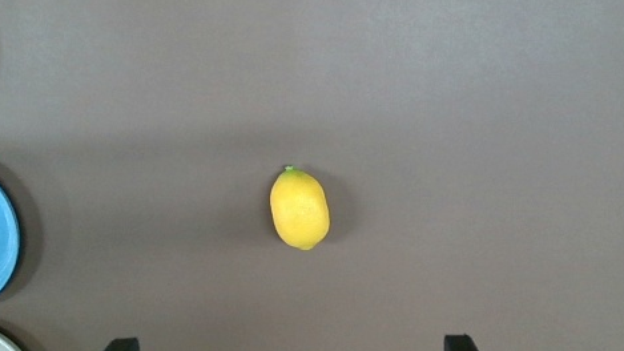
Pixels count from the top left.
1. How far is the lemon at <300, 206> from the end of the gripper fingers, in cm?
I'd put it at 37.1 cm.
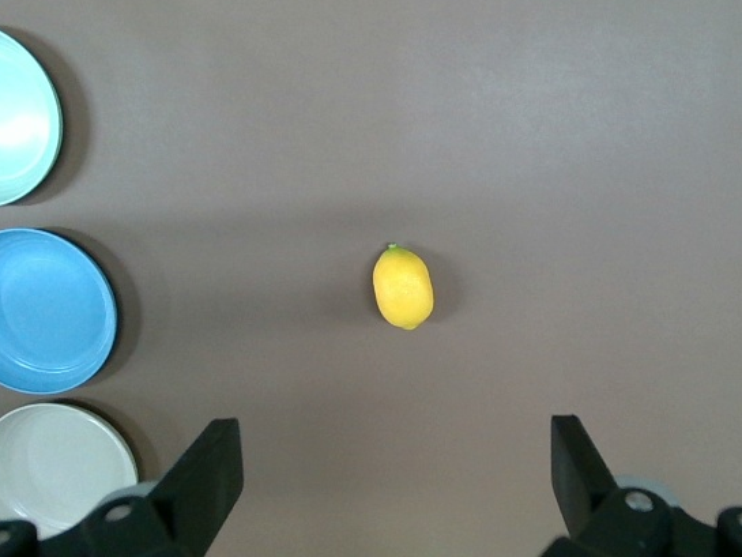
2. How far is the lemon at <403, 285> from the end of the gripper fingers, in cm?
I'd put it at 37.2 cm.
